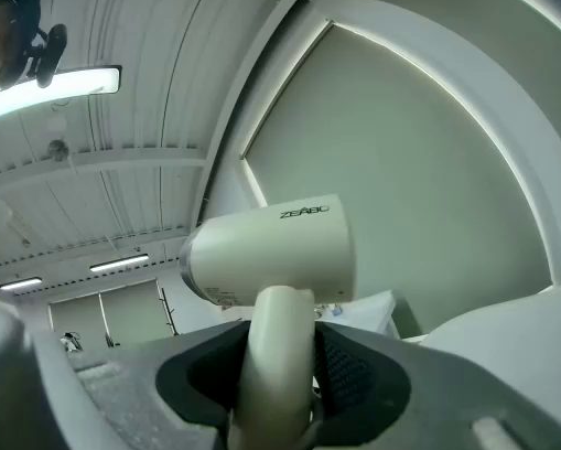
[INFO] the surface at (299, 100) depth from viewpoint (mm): 1174
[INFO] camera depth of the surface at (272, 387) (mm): 65
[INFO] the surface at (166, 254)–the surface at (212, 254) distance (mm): 4668
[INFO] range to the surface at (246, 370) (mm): 75
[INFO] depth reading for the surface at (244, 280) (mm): 101
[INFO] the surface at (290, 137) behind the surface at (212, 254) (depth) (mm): 1185
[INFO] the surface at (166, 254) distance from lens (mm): 3743
